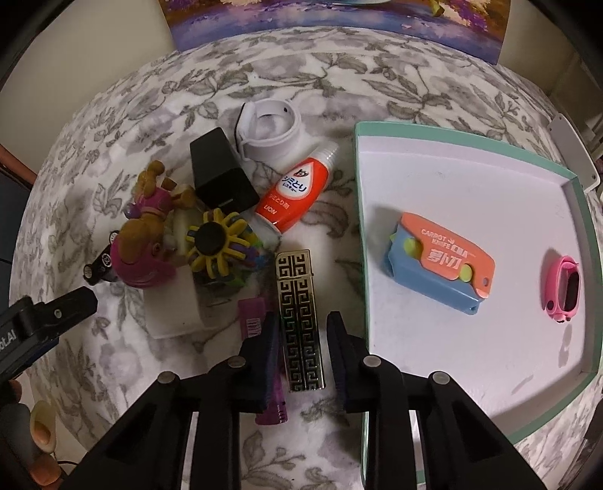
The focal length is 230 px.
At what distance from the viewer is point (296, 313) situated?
0.122 meters

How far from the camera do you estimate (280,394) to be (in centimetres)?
12.0

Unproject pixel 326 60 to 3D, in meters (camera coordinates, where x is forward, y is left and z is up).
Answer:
(0.179, -0.028, 0.213)

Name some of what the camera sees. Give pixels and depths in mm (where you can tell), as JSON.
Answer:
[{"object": "orange-and-blue toy knife", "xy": [439, 261], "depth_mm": 109}, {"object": "black box", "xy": [221, 181], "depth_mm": 121}, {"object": "gold-and-black patterned case", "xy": [299, 301], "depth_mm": 123}, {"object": "small pink watch", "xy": [561, 288]}, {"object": "white block", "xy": [173, 308], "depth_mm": 118}, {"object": "teal-rimmed white tray", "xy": [452, 134], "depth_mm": 123}]

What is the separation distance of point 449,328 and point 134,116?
1.381 feet

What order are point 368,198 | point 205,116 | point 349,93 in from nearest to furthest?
point 368,198 < point 349,93 < point 205,116

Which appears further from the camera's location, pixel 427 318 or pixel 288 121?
pixel 288 121

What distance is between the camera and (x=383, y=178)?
0.147 meters

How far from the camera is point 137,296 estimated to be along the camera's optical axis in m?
0.151

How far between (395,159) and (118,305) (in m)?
0.255

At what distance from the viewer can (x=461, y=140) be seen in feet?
0.413

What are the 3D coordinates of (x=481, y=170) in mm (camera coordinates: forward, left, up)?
(140, -152, 75)

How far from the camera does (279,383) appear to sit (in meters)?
0.123

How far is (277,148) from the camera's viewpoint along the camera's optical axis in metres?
0.149

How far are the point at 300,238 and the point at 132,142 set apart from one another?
0.793ft

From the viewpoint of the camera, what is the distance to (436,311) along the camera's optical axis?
0.124 m

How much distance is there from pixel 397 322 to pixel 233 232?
106 millimetres

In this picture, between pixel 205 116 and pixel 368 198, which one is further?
pixel 205 116
